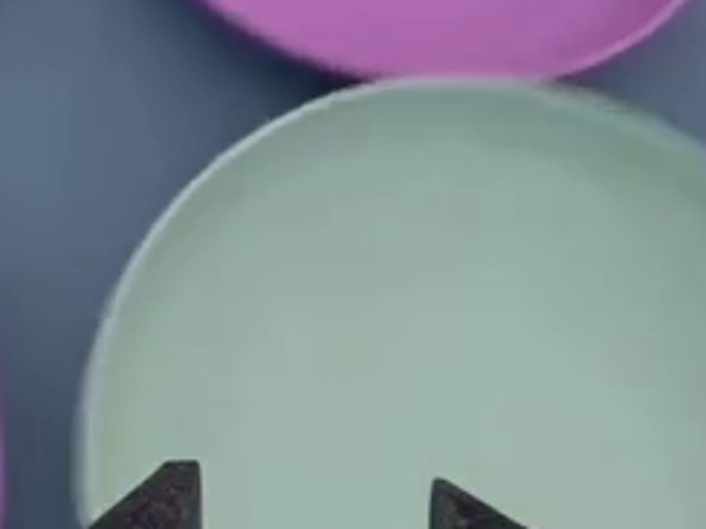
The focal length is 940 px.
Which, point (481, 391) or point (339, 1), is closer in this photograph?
point (481, 391)

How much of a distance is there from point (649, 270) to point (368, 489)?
0.101 meters

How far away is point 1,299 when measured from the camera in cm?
23.3

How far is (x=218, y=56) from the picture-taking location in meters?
0.276

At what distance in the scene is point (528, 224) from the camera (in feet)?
0.884

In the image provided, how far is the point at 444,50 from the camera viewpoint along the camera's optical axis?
0.952 feet

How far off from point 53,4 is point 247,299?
0.109 meters

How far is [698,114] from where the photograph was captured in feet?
1.007

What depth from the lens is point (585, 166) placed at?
10.74 inches

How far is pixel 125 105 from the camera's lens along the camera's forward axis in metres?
0.263

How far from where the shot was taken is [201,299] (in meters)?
0.231

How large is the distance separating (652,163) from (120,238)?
0.145m

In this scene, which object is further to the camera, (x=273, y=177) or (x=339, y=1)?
(x=339, y=1)

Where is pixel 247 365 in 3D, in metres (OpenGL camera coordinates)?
(-0.027, -0.025, -0.233)

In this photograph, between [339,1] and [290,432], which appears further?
[339,1]

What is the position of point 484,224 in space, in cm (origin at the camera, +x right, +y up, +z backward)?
(3.5, 1.1, -26.7)

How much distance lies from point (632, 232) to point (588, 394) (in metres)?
0.048

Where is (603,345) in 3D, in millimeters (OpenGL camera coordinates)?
(65, -22, -262)

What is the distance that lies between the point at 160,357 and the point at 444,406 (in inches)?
2.93

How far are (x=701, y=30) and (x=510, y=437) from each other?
6.06 inches

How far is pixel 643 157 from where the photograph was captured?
27.1 centimetres
